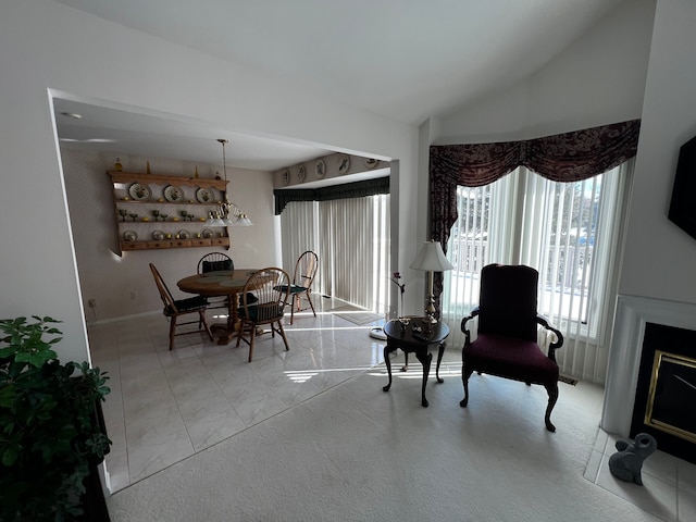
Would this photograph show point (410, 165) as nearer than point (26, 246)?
No

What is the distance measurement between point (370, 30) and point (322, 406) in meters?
2.76

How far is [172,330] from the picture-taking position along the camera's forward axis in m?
3.43

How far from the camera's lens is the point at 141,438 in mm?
2059

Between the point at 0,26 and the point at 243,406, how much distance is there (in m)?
2.54

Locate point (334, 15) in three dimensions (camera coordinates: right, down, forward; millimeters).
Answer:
(-82, -1479, 1774)

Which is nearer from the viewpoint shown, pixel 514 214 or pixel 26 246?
pixel 26 246

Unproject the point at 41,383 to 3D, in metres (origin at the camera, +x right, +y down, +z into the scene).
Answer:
(-1.18, 0.47, 1.13)

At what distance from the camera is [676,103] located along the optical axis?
1723mm

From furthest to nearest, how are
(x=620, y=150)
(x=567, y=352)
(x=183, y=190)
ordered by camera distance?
(x=183, y=190) > (x=567, y=352) > (x=620, y=150)

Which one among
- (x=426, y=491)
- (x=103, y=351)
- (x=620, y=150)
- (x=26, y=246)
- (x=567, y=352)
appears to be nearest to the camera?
(x=26, y=246)

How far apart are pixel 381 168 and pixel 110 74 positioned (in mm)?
2725

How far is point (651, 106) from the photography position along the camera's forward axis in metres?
1.79

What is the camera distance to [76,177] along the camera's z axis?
4000 millimetres

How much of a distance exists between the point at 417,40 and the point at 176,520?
128 inches

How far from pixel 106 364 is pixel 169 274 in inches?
78.5

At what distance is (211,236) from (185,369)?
8.88 feet

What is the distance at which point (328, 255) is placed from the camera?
5.69m

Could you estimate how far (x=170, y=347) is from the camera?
344 centimetres

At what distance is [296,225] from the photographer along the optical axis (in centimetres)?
606

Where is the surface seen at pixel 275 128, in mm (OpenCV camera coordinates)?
(-529, -967, 2152)

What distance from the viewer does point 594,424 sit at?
7.06 feet
